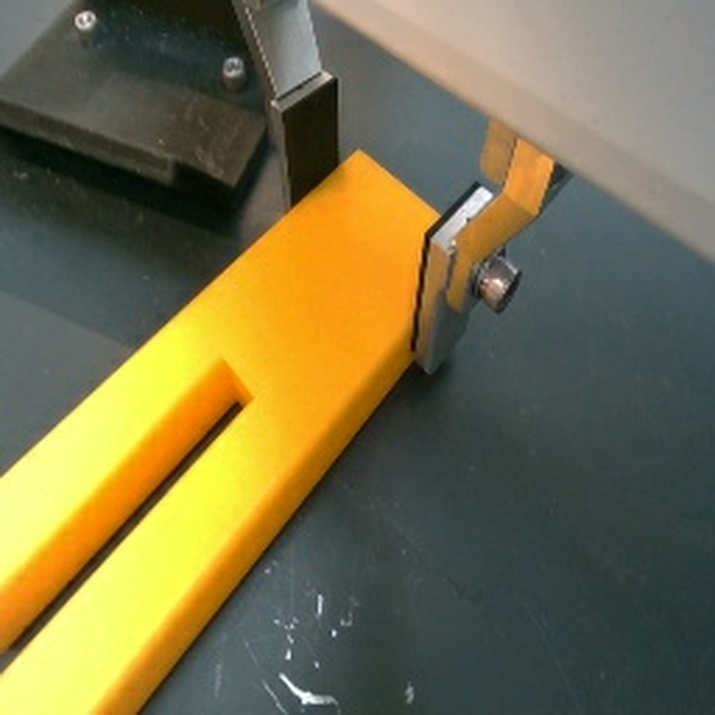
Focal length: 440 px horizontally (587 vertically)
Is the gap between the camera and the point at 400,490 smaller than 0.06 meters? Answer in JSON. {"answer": false}
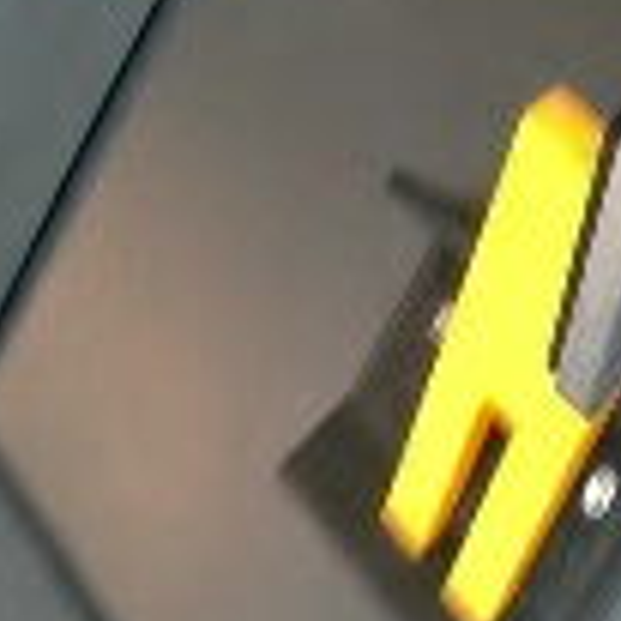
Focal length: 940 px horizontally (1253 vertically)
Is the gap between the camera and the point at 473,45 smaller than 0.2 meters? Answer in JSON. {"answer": false}
